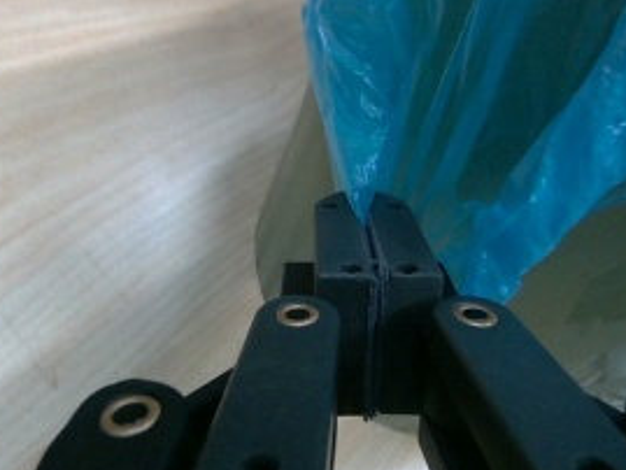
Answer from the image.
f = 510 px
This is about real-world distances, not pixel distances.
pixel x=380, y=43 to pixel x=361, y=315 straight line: 69 mm
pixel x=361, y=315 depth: 83 mm
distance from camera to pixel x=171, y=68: 272 mm
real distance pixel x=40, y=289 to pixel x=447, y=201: 154 mm
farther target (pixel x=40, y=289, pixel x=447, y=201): pixel x=40, y=289
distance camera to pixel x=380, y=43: 119 mm
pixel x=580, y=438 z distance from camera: 53 mm
